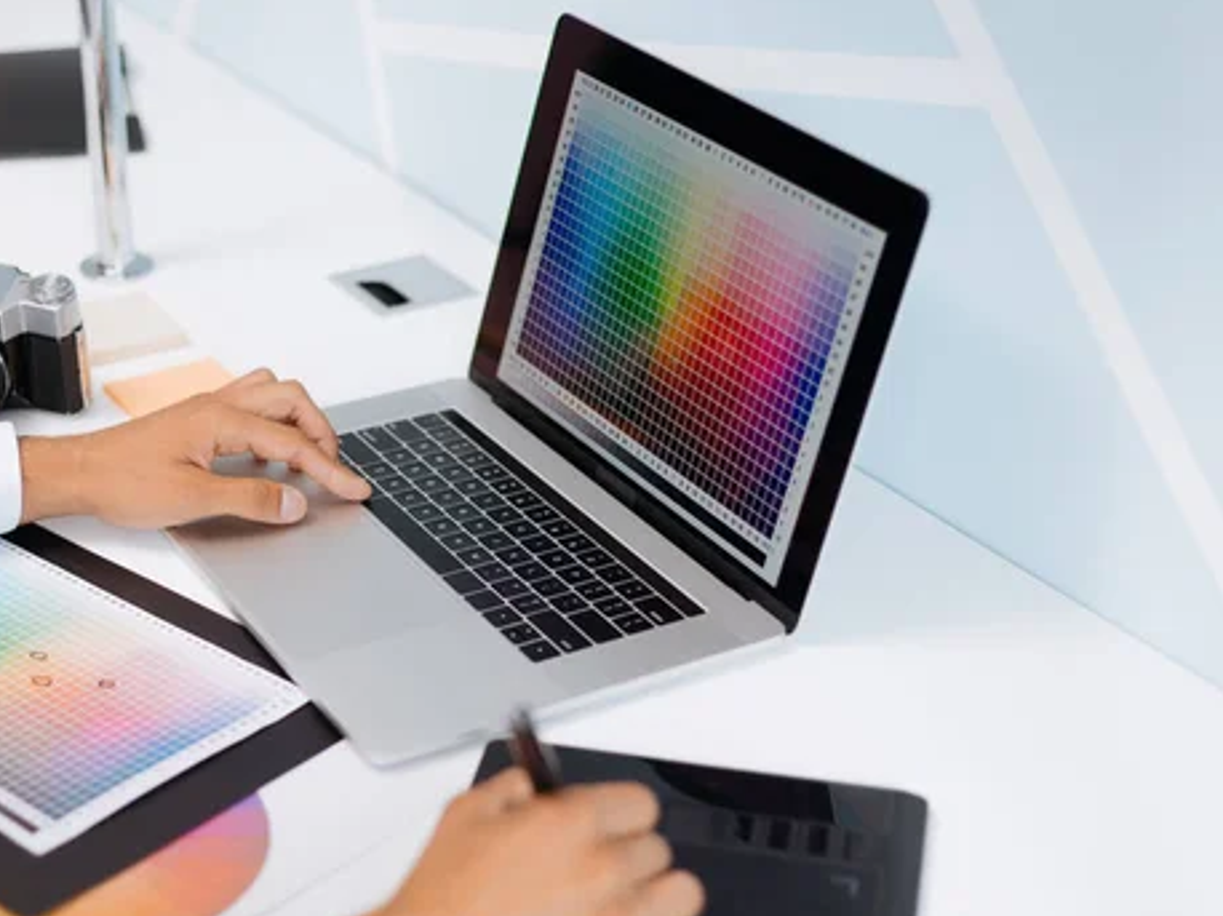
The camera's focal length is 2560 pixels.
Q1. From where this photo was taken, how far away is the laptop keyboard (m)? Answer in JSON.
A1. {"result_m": 1.31}

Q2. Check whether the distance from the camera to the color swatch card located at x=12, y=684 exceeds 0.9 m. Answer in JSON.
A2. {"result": true}

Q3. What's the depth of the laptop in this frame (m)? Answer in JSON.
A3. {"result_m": 1.36}

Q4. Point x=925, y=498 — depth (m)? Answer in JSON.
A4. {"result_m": 1.39}

